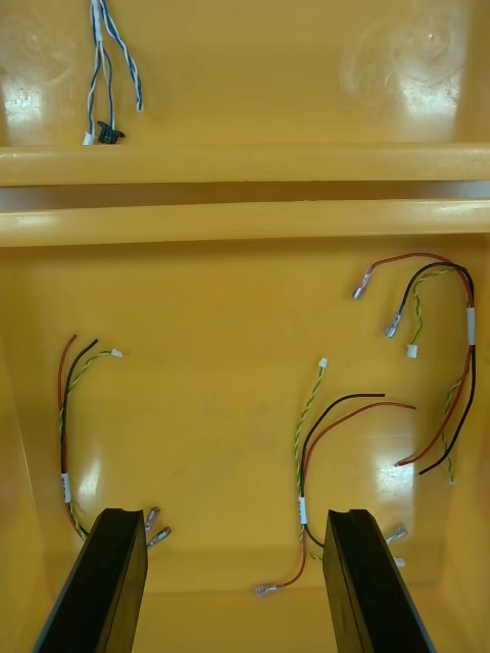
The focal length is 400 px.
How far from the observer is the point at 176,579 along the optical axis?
0.992ft

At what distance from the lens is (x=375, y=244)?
238 mm

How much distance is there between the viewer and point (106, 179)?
6.49 inches

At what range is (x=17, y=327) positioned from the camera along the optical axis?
0.247m

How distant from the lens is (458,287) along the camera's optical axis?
0.807ft

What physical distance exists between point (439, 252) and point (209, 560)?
0.879 ft

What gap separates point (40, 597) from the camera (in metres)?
0.290

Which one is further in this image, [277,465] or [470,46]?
[277,465]

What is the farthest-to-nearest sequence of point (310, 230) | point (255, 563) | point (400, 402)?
point (255, 563) → point (400, 402) → point (310, 230)

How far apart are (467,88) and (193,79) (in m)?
0.149

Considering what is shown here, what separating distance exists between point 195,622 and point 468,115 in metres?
0.374

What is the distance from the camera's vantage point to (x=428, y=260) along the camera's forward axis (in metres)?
0.241

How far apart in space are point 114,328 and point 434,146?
194 millimetres

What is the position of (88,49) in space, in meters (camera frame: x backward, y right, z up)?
(-0.207, -0.077, 0.144)

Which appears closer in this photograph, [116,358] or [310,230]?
[310,230]

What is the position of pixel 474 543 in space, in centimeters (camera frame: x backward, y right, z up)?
(-27.3, 16.3, -14.9)

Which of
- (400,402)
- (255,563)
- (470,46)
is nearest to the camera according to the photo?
(470,46)

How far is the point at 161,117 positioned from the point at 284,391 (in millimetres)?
178

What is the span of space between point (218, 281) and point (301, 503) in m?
0.169

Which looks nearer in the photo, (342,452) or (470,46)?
(470,46)

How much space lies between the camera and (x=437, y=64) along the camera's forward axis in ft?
0.702

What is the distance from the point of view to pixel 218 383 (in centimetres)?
26.1

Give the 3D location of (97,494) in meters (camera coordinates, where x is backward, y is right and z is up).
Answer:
(-0.281, -0.097, -0.118)
